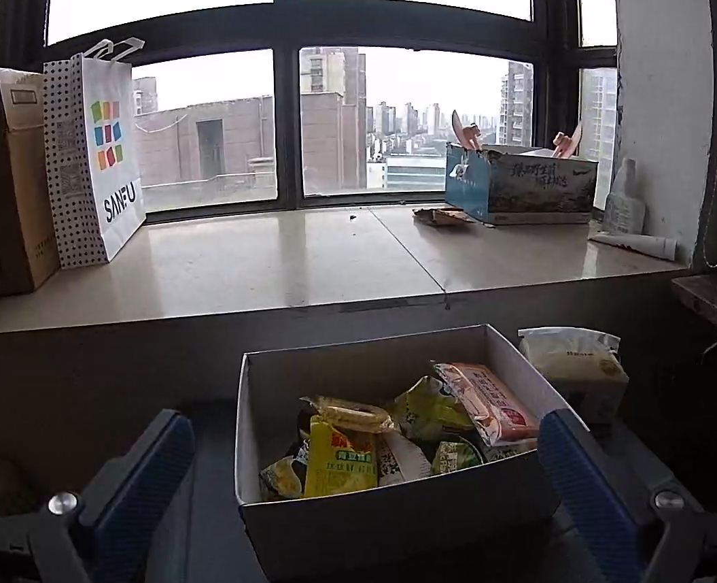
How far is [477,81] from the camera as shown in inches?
39.59

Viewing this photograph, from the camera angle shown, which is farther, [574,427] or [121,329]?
[121,329]

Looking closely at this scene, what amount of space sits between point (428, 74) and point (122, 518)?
1120 millimetres

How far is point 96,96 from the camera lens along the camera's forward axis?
63.1 cm

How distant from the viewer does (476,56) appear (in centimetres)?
97.0

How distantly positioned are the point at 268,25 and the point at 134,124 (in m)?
0.41

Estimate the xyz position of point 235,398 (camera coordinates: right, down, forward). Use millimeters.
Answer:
(-171, 148, 550)

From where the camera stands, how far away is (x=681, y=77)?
0.56 meters

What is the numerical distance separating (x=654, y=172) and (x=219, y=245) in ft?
2.99

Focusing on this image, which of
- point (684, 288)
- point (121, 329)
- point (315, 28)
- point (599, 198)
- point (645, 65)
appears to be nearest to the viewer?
point (121, 329)

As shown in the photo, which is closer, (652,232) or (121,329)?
(121,329)

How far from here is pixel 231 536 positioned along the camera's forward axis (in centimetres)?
34.6

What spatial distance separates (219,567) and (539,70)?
50.31 inches

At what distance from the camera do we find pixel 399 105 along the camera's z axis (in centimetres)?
100.2

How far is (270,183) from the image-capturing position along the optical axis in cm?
102.2

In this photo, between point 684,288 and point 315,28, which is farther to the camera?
point 315,28

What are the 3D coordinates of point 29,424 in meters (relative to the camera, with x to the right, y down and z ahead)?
(-0.537, 0.214, 0.499)

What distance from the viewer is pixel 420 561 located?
1.055 feet

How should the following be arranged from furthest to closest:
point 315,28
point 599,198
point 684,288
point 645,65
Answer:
point 599,198 → point 315,28 → point 645,65 → point 684,288

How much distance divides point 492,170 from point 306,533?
75.4 cm

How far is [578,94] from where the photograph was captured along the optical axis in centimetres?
95.6

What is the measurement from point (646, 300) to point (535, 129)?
25.79 inches

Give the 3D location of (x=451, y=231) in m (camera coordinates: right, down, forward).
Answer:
(0.185, -0.119, 0.813)
